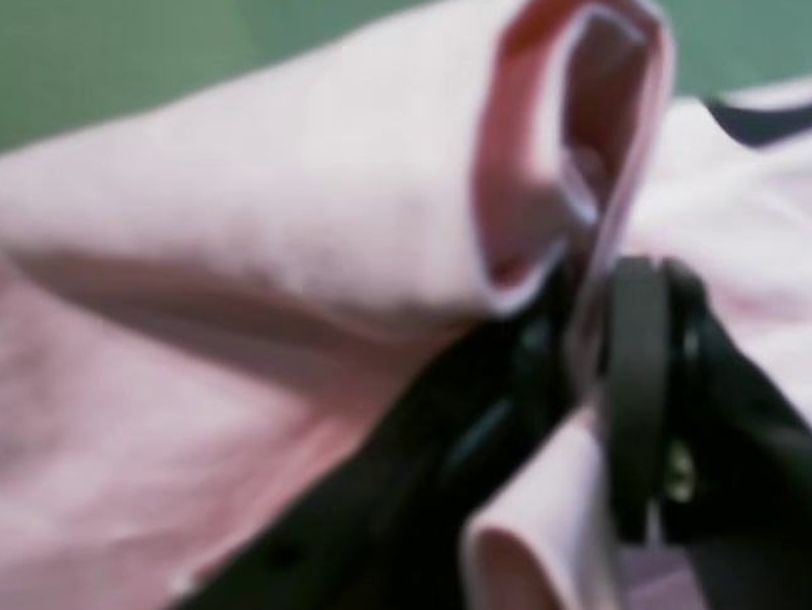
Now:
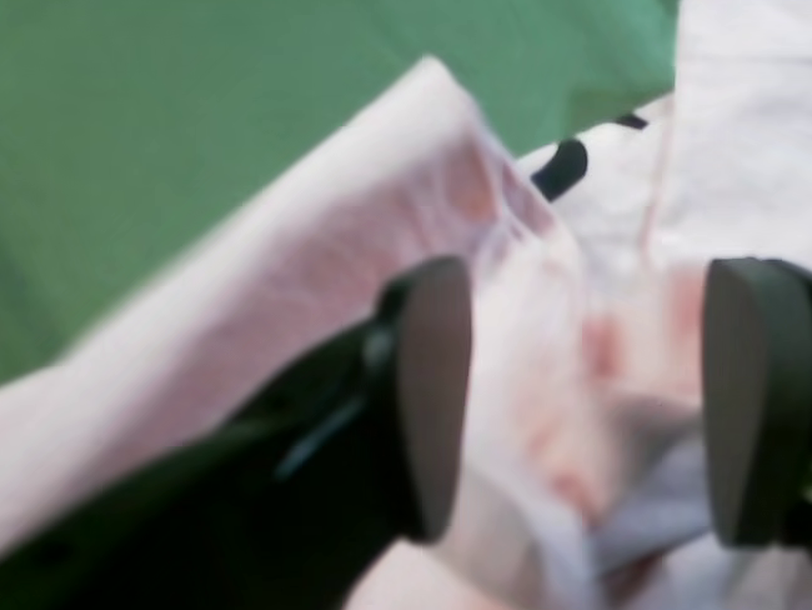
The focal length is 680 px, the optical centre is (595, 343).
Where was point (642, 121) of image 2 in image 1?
out of view
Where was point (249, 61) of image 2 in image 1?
out of view
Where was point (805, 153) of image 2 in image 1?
out of view
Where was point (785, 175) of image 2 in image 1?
out of view
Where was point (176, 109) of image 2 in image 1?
out of view
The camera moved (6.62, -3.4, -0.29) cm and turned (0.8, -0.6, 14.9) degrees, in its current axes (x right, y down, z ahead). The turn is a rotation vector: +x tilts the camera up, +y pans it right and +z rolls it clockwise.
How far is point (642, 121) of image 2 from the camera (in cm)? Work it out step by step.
Same point in image 1: out of view, so can't triangulate
Estimated depth ≈ 21.3 cm
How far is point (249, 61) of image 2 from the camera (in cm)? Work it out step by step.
Same point in image 1: out of view, so can't triangulate
Estimated depth ≈ 22.1 cm
